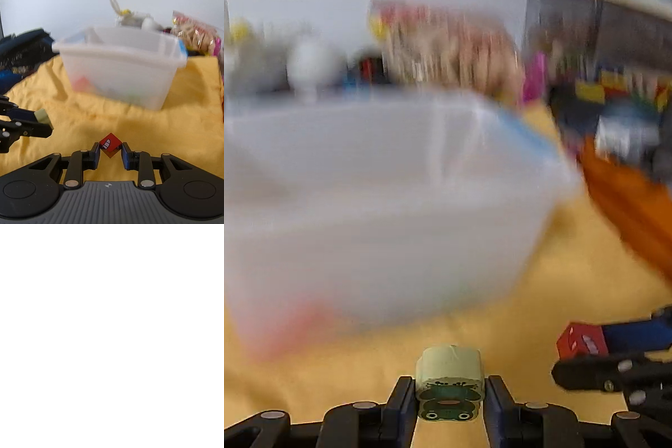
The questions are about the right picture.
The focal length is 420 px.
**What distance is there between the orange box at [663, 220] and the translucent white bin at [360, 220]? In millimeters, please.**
Around 366 millimeters

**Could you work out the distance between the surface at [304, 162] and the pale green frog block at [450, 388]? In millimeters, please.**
Around 284 millimeters

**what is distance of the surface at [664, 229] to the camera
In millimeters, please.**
Around 435 millimeters

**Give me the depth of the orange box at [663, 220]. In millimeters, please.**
Around 437 millimeters

